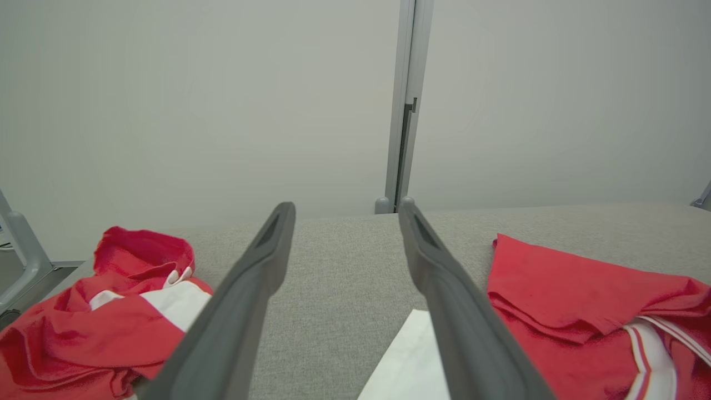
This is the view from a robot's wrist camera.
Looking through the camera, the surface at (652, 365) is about 0.194 m away.
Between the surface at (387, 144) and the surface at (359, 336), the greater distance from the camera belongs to the surface at (387, 144).
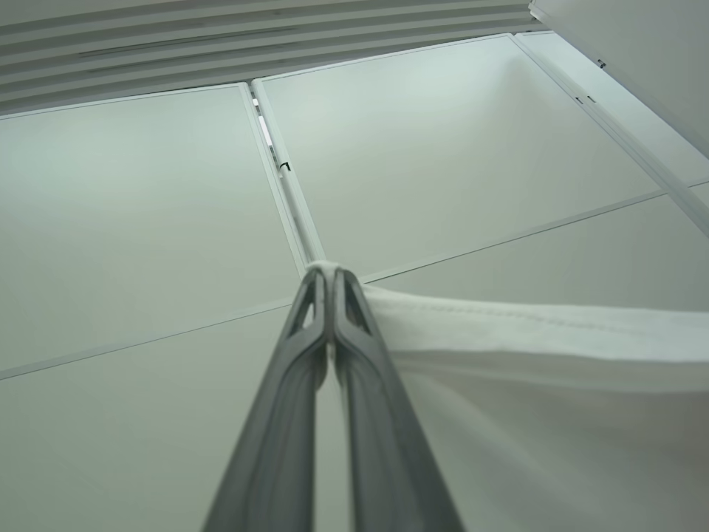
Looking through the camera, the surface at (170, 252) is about 0.708 m away.
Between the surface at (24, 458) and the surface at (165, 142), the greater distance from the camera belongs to the surface at (165, 142).
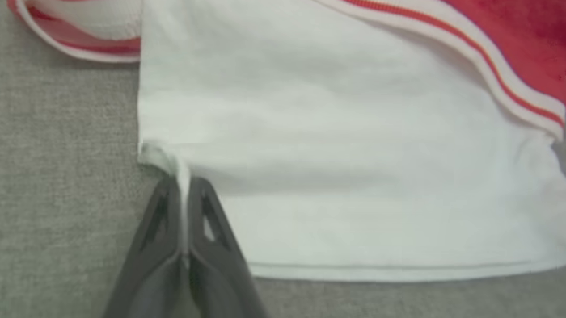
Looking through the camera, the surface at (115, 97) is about 0.115 m away.
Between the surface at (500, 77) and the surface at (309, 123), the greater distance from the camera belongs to the surface at (500, 77).
